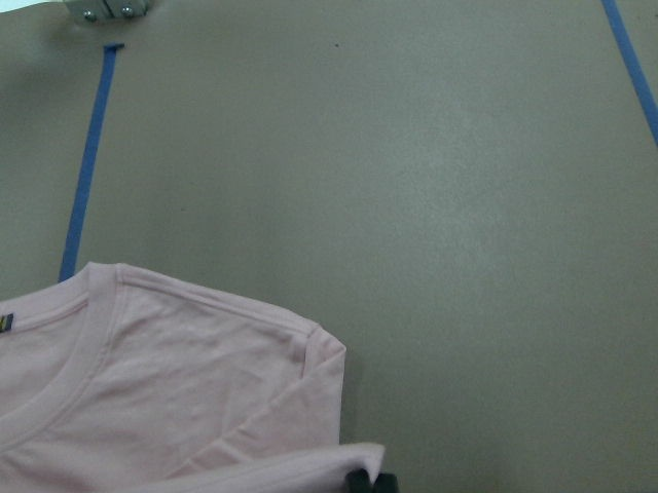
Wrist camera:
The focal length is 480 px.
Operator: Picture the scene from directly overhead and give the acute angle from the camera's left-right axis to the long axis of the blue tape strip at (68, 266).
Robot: 89°
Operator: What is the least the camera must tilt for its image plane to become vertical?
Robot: 65°
